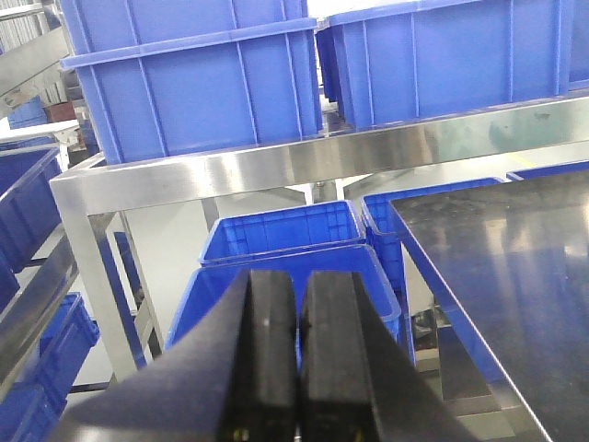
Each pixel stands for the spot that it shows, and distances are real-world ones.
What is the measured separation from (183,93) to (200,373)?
60.0 centimetres

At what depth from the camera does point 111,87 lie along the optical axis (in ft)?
2.07

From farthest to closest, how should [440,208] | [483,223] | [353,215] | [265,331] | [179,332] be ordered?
[353,215] > [179,332] > [440,208] > [483,223] > [265,331]

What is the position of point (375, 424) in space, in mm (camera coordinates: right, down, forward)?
(13, 33, 68)

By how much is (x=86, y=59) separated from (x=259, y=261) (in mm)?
623

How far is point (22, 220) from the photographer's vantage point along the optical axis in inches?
41.49

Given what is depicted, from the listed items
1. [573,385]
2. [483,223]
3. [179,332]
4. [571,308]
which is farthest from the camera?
[179,332]

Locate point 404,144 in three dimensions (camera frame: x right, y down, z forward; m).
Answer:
(0.160, -0.074, 0.605)

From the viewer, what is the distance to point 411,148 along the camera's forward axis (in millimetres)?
607

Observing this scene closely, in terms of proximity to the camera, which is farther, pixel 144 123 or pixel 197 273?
pixel 197 273

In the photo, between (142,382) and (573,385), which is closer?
(142,382)

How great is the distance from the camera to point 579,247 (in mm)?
440

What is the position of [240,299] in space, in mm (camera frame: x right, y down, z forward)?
(-10, 23, 103)

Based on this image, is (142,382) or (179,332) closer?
(142,382)

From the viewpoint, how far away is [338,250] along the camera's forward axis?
1091 millimetres

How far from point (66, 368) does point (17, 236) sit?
0.39 m

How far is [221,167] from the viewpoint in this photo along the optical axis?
2.016 ft

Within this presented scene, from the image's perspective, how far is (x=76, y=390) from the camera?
1.27m

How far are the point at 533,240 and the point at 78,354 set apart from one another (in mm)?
1206

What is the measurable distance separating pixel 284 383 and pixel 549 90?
71.4 cm

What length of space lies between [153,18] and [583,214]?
57.1 centimetres

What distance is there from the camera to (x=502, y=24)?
0.63 meters

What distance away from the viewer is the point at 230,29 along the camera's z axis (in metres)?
0.61
